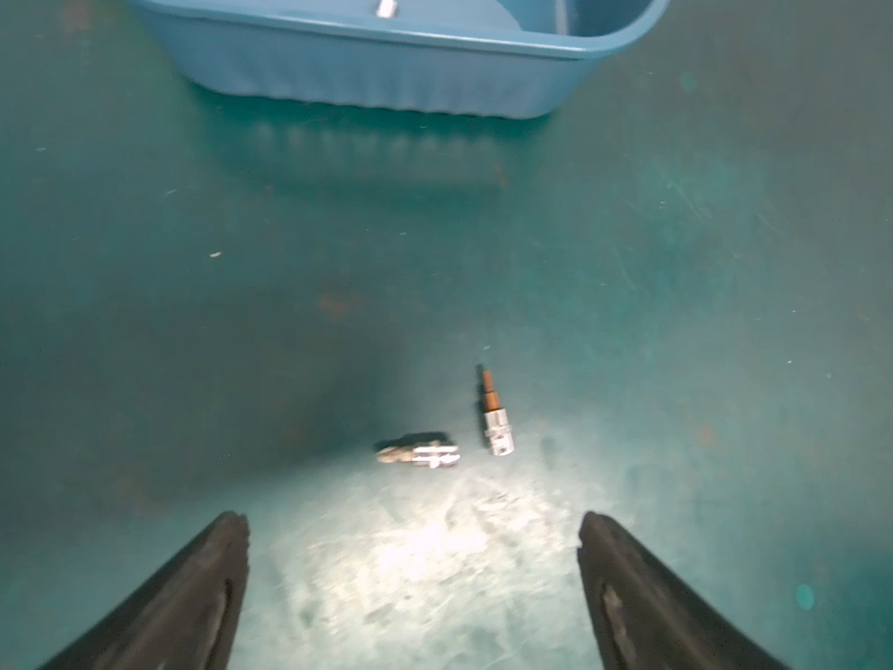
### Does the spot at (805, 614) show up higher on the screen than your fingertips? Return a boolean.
False.

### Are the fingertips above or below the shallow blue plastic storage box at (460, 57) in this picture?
The fingertips appear below the shallow blue plastic storage box at (460, 57) in the picture.

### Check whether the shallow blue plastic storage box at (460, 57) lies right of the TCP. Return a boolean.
true

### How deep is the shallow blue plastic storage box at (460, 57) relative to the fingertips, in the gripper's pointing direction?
11.7 centimeters in the pointing direction.

